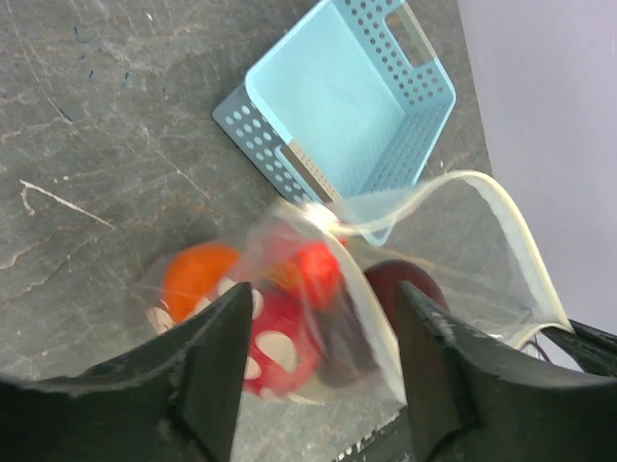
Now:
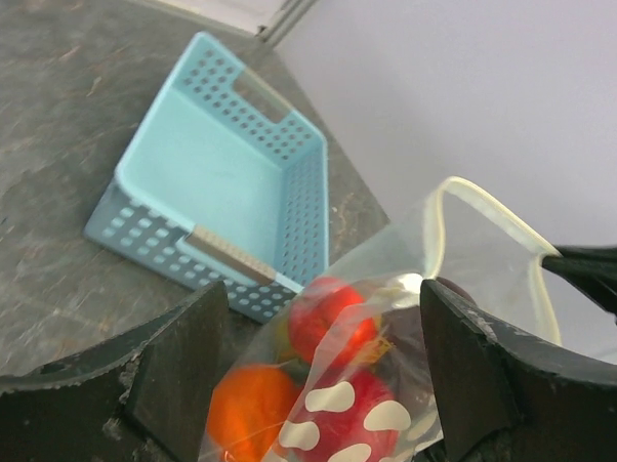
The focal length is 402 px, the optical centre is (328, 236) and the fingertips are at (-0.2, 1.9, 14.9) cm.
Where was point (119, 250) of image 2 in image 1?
[234, 138]
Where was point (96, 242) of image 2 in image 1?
[220, 126]
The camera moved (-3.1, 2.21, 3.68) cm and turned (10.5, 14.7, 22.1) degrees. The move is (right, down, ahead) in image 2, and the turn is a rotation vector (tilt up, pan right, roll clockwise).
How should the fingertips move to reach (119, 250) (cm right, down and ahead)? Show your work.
Match in image 1: (234, 138)
Lens distortion: small
With the camera's turn undone = (234, 138) rotated by (-10.5, -14.7, -22.1) degrees = (101, 273)
Parallax in y = 273 - 250 = 23 px
Pixels from centre = 273 - 236 = 37 px
Depth = (focal length * move down - pixels from centre * move ahead) / parallax = (402 * 2.21 - 37 * 3.68) / 23 = (888.42 - 136.16) / 23 = 752.26 / 23 = 32.7 cm
Right of the camera ~ -17.2 cm
Down from the camera ~ 1.1 cm
Offset = (right, down, depth) - fingertips = (-17.2, 1.1, 32.7) - (-0.2, 1.9, 14.9) = (-17.0, -0.8, 17.8) cm
Would the fingertips close on that exact spot? no
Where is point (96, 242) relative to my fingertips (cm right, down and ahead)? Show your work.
Match in image 1: (220, 126)
Lens distortion: small
With the camera's turn undone = (220, 126) rotated by (-10.5, -14.7, -22.1) degrees = (81, 266)
Parallax in y = 266 - 242 = 24 px
Pixels from centre = 266 - 236 = 30 px
Depth = (focal length * move down - pixels from centre * move ahead) / parallax = (402 * 2.21 - 30 * 3.68) / 24 = (888.42 - 110.4) / 24 = 778.02 / 24 = 32.4 cm
Right of the camera ~ -18.9 cm
Down from the camera ~ 0.4 cm
Offset = (right, down, depth) - fingertips = (-18.9, 0.4, 32.4) - (-0.2, 1.9, 14.9) = (-18.7, -1.5, 17.5) cm
Would the fingertips close on that exact spot? no
